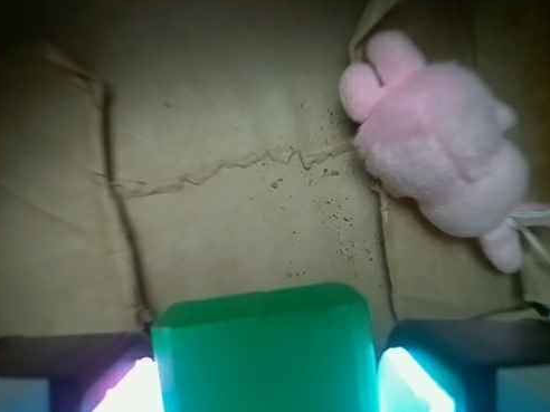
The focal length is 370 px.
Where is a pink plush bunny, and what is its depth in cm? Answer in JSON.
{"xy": [437, 150], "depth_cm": 12.0}
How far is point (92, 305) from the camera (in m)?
0.154
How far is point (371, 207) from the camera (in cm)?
16.2
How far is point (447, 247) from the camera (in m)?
0.161
